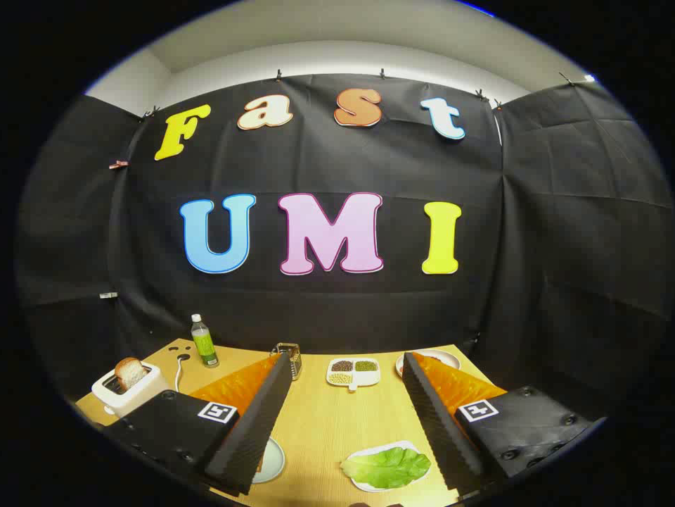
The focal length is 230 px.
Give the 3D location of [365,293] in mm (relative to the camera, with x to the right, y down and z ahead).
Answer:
(100, 161, 798)

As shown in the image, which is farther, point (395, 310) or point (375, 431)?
point (395, 310)

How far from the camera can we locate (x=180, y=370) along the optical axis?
0.53 metres

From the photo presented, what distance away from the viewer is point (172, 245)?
2.619ft

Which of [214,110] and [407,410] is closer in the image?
[407,410]

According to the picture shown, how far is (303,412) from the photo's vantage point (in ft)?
1.40

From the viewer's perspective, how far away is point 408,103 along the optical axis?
78.0 cm

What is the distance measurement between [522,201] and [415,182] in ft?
1.63

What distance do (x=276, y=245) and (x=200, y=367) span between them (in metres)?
0.58

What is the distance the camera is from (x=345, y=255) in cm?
78.7

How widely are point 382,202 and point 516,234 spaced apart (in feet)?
1.96

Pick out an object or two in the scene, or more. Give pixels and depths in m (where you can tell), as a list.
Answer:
- white divided dish (354,372): 0.585 m
- table (324,422): 0.387 m
- white toaster (127,396)
- round plate (435,353)
- small white tray (361,486)
- leafy greens (386,467)

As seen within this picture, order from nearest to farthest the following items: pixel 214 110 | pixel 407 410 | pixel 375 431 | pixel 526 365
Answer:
pixel 375 431 → pixel 407 410 → pixel 526 365 → pixel 214 110

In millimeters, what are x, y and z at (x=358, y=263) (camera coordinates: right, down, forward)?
(73, 40, 788)

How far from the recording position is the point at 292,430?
35.3 centimetres

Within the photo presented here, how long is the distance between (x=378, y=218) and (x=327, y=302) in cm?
38.3

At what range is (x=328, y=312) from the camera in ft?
2.64

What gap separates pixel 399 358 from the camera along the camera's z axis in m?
0.66
